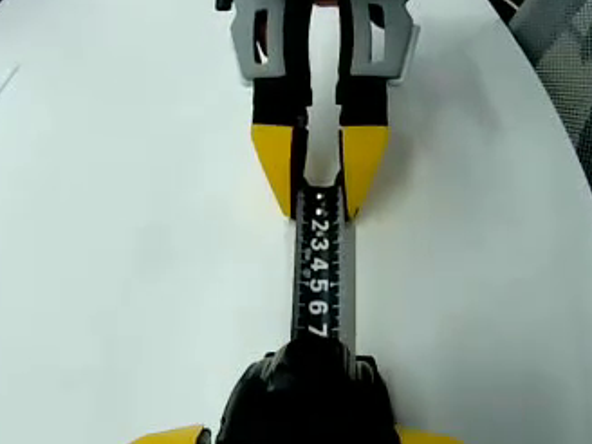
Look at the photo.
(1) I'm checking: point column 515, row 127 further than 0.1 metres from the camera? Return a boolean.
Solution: true
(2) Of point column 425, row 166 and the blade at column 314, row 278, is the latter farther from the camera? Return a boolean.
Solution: false
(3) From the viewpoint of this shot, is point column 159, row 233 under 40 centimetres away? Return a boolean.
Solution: true
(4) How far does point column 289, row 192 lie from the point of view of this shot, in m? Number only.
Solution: 0.189
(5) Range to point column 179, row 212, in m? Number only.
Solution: 0.215
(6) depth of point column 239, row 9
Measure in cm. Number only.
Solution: 16.6
